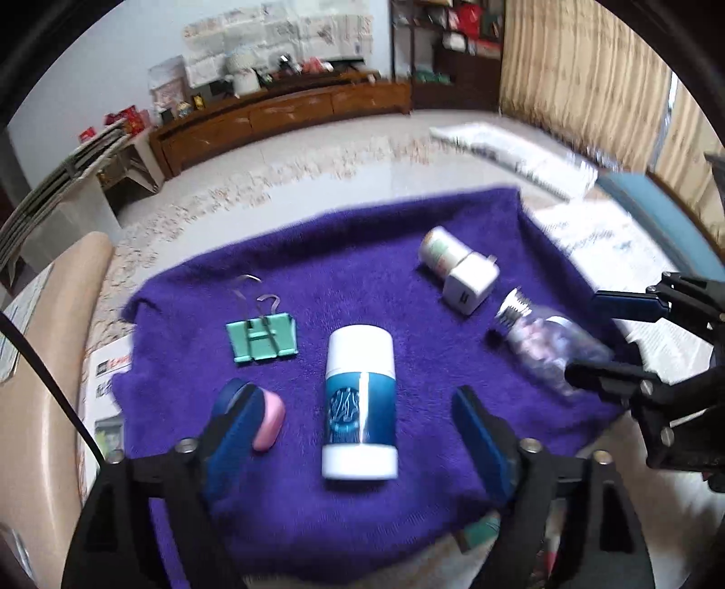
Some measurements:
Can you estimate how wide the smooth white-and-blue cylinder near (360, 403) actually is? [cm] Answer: I'd put it at 3.3 centimeters.
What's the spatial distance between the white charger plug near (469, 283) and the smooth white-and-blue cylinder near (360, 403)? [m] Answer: Close to 0.101 meters.
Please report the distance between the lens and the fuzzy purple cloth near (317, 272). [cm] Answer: The depth is 21.1 centimeters.
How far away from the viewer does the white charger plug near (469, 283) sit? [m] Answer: Roughly 0.164 meters.
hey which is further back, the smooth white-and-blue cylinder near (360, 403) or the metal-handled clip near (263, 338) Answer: That would be the metal-handled clip.
